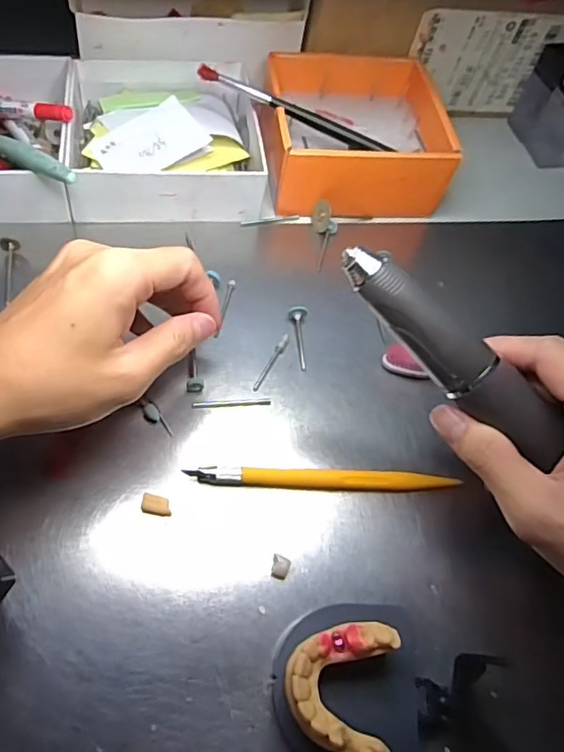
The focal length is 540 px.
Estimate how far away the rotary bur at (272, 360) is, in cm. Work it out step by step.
Edge pixels: (289, 335), (252, 390)
True size across the line of sight: about 3.9 cm
Size in the image = sqrt((289 - 252)^2 + (390 - 335)^2) = 66 px
Distance from the camera = focal length * true size / size in the image = 540 * 3.9 / 66 = 31.9 cm
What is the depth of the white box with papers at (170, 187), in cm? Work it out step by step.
Edge pixels: (68, 188), (268, 188)
True size across the line of sight: about 14.5 cm
Size in the image = 268 - 68 = 200 px
Distance from the camera = focal length * true size / size in the image = 540 * 14.5 / 200 = 39.1 cm
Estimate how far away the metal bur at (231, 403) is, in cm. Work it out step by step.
Edge pixels: (192, 405), (271, 401)
True size across the line of sight: about 4.4 cm
Size in the image = sqrt((271 - 192)^2 + (405 - 401)^2) = 79 px
Distance from the camera = focal length * true size / size in the image = 540 * 4.4 / 79 = 30.1 cm
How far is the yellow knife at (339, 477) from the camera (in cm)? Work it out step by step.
Edge pixels: (182, 472), (461, 483)
True size across the line of sight: about 14.2 cm
Size in the image = sqrt((461 - 182)^2 + (483 - 472)^2) = 279 px
Distance from the camera = focal length * true size / size in the image = 540 * 14.2 / 279 = 27.5 cm
